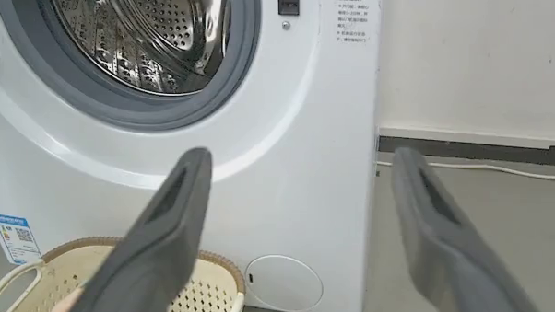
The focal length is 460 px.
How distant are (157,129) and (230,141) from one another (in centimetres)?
10.3

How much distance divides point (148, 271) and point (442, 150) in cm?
105.7

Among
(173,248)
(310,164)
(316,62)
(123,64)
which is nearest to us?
(173,248)

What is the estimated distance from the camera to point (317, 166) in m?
0.528

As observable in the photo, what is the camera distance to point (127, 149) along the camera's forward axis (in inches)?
24.10

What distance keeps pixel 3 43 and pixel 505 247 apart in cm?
86.3

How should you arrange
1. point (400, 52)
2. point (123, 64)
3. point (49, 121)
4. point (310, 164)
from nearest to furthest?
1. point (310, 164)
2. point (49, 121)
3. point (123, 64)
4. point (400, 52)

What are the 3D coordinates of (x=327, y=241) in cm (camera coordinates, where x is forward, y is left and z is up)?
(58.7, -6.5, -11.0)

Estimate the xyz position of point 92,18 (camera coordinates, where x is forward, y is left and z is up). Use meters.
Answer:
(0.719, 0.298, 0.222)

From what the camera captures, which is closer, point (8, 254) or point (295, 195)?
point (295, 195)

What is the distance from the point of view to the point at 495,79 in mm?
944

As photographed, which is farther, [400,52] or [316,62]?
[400,52]

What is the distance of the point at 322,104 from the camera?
1.597 feet

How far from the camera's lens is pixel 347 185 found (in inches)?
20.95

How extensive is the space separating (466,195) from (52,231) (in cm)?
78.8

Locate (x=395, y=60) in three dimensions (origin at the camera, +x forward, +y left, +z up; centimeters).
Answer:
(97.0, -25.7, 21.1)

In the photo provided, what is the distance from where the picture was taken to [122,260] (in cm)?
7.9

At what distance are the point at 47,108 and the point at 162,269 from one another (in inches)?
24.20

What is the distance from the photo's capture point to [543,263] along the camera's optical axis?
0.773 m

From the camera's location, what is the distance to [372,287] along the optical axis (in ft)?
2.466

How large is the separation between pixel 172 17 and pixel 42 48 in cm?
35.0

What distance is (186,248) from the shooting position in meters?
0.089

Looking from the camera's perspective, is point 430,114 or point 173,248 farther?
point 430,114
